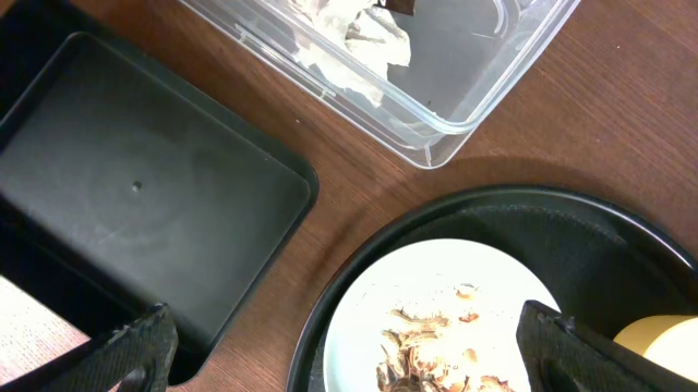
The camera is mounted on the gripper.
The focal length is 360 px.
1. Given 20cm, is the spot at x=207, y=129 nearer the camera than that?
No
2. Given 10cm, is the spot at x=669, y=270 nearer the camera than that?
No
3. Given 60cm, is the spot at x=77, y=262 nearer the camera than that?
Yes
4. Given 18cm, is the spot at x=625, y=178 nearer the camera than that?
No
